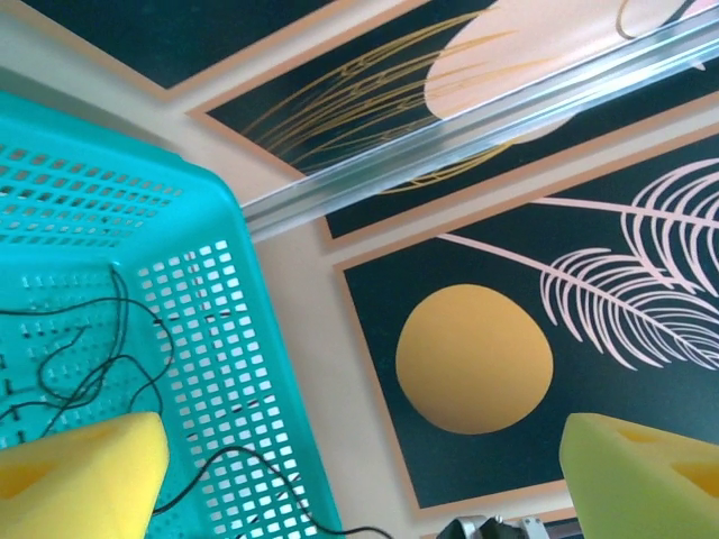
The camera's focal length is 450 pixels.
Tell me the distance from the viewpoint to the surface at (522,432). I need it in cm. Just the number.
51.0
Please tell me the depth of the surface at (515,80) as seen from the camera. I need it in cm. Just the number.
46.2
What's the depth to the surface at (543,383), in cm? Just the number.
50.5
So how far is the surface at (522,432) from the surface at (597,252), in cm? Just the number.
22.2
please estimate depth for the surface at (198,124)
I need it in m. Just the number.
0.359
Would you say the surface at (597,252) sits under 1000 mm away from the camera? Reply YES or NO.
YES
